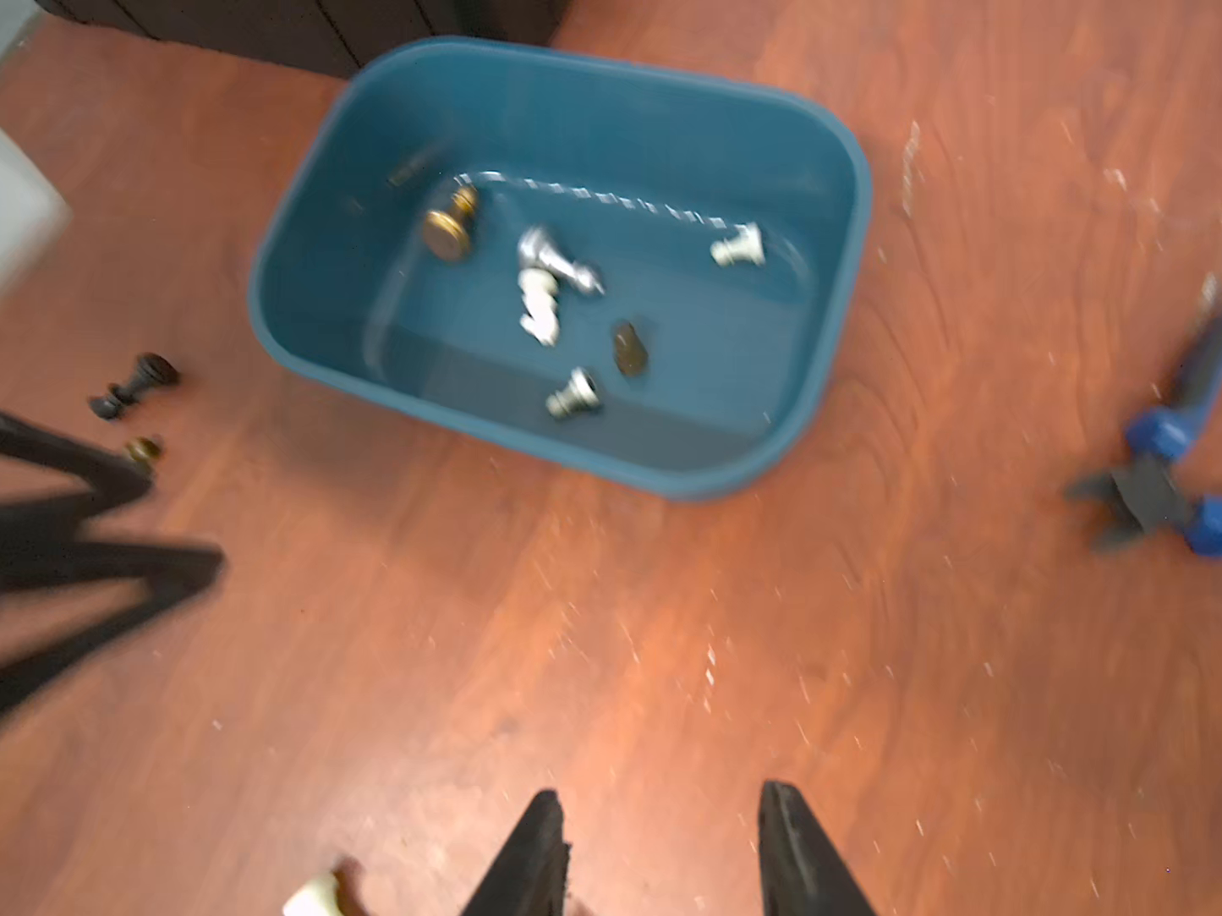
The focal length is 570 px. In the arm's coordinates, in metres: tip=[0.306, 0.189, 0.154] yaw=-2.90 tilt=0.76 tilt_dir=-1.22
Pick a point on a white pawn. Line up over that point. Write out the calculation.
White pawn: at (536, 283)
Spot straight below the gripper: (710, 742)
Error right in the image: about -0.083 m
Error up in the image: about 0.198 m
Image right, in the arm's axes = (cos(yaw), sin(yaw)) = (cos(-2.90), sin(-2.90)) = (-0.971, -0.239)
Image up, in the arm's axes = (-sin(yaw), cos(yaw)) = (0.239, -0.971)
Move = error right * image right + error up * image up = -0.083 * (-0.971, -0.239) + 0.198 * (0.239, -0.971) = (0.128, -0.172) m
Goal = tip + move = (0.306, 0.189) + (0.128, -0.172) = (0.434, 0.017) m
Length of the move = sqrt(0.128^2 + (-0.172)^2) = 0.214 m
Lined up before moving (within 0.02 m)? 0.214 >= 0.02, so no
